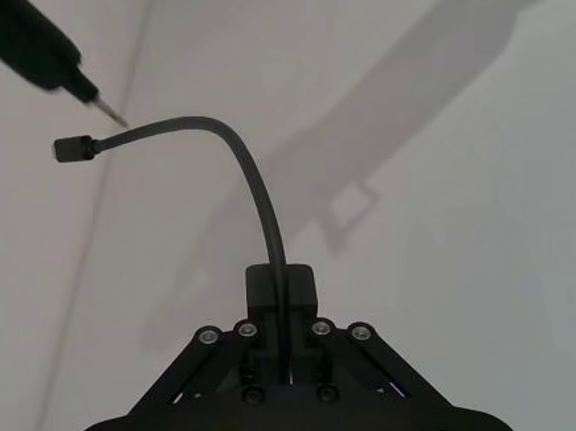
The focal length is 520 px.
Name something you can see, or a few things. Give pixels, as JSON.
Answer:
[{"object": "data cable", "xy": [248, 161]}, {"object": "plug", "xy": [74, 148]}]

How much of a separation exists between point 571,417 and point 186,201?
1.225 feet

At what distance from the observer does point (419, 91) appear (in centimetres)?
35.7

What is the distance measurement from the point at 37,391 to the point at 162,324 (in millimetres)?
188

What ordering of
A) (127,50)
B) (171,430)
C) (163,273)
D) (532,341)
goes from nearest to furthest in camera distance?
(171,430) < (532,341) < (163,273) < (127,50)

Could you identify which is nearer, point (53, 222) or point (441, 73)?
point (441, 73)

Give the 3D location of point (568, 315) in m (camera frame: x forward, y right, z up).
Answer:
(0.234, 0.124, -0.044)

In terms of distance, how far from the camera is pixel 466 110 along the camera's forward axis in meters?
0.322

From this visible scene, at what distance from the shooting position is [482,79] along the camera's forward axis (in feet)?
1.061

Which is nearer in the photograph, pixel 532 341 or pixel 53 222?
pixel 532 341

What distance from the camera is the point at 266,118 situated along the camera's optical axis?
1.565ft

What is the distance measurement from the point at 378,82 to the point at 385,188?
96 millimetres

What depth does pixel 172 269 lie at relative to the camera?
466mm

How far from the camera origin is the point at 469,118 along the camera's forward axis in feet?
1.044

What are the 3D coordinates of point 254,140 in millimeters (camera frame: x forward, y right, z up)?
(472, -30, 67)

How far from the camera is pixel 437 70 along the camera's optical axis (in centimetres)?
35.4

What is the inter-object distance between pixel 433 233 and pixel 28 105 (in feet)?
1.683

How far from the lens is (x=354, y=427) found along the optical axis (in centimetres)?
10.9
